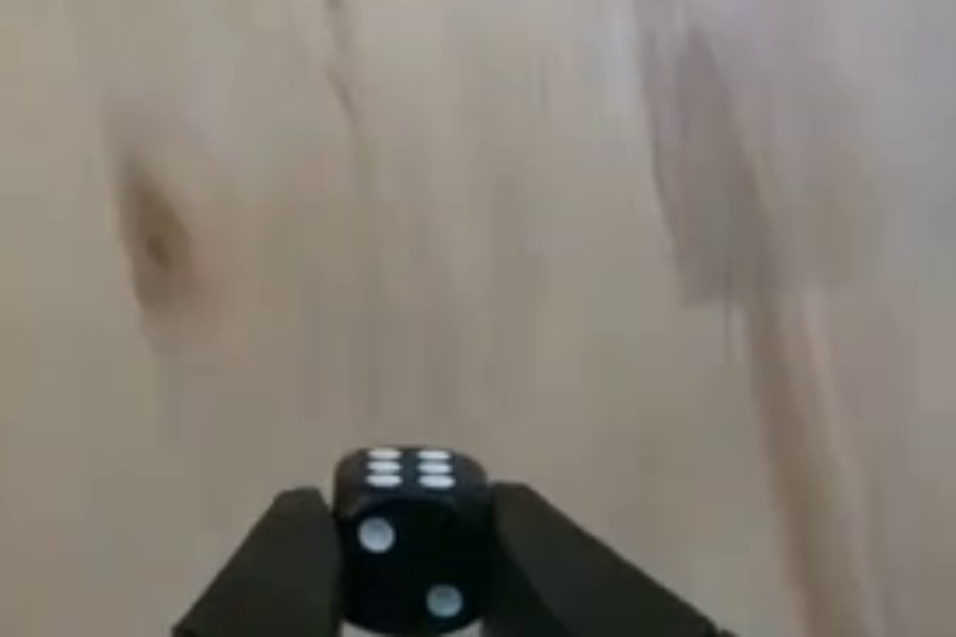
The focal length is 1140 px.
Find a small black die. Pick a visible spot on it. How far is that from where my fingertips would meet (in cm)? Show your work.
Where the fingertips would meet: at (416, 531), depth ≈ 11.0 cm
Small black die: at (411, 537), depth ≈ 9.0 cm
Ahead = object depth - fingertip depth = 9.0 - 11.0 = -2.0 cm
Right of the fingertips ≈ -0.2 cm
Down from the fingertips ≈ -0.3 cm
Total distance = √(ahead² + right² + down²) = √((-2.0)² + (-0.2)² + (-0.3)²) = 2.0 cm
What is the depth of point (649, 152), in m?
0.128
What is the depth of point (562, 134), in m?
0.129
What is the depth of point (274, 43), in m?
0.132
